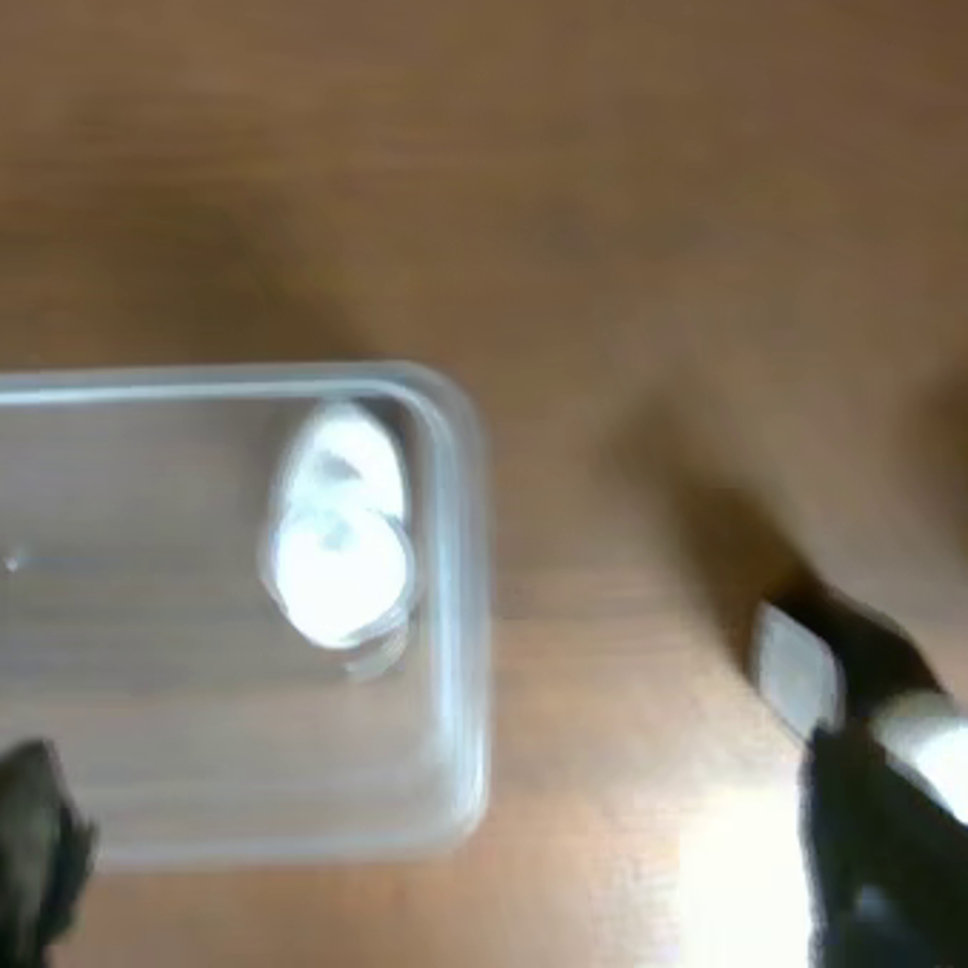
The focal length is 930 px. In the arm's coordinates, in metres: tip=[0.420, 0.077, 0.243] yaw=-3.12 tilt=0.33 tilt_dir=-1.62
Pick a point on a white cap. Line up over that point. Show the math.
White cap: at (955, 752)
Going straight down, the gripper lands at: (385, 535)
Offset right in the image ≈ 0.149 m
Offset up in the image ≈ -0.057 m
Image right, in the arm's axes = (cos(yaw), sin(yaw)) = (cos(-3.12), sin(-3.12)) = (-1.000, -0.022)
Image up, in the arm's axes = (-sin(yaw), cos(yaw)) = (0.022, -1.000)
Move = offset right × image right + offset up × image up = 0.149 × (-1.000, -0.022) + (-0.057) × (0.022, -1.000) = (-0.150, 0.054) m
Target = tip + move = (0.420, 0.077) + (-0.150, 0.054) = (0.270, 0.131) m
Distance to move = √((-0.150)² + 0.054²) = 0.159 m
Lined up before the move (within 0.02 m)? 0.159 ≥ 0.02, so no
